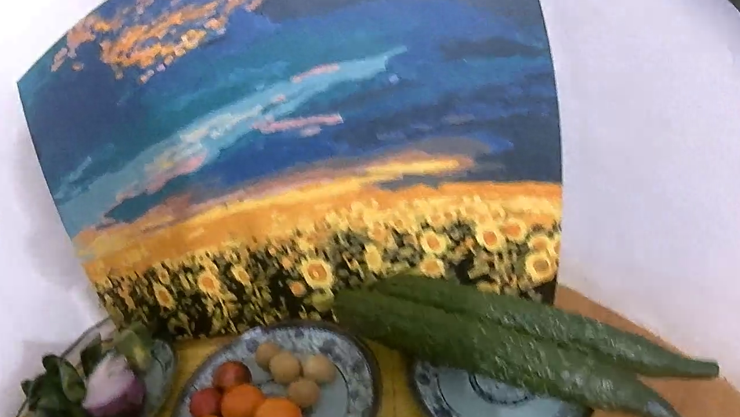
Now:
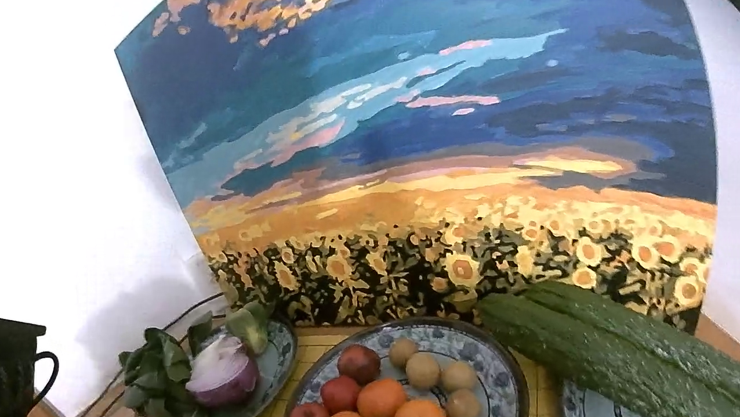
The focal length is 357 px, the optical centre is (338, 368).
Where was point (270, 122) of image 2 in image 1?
[146, 153]
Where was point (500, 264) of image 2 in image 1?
[351, 264]
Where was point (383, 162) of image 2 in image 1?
[241, 183]
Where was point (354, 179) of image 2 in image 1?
[217, 200]
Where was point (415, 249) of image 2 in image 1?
[273, 259]
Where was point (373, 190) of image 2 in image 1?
[234, 209]
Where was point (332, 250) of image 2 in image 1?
[202, 267]
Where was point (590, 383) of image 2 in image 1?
[435, 356]
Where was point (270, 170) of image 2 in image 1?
[146, 198]
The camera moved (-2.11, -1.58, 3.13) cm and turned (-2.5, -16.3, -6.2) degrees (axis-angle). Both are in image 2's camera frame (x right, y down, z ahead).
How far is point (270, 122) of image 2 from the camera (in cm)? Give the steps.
Match in image 1: (146, 153)
Lens distortion: too large to triangulate
Estimated depth: about 23.5 cm
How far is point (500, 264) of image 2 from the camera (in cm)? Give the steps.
Match in image 1: (351, 264)
Lens distortion: too large to triangulate
Estimated depth: about 24.6 cm
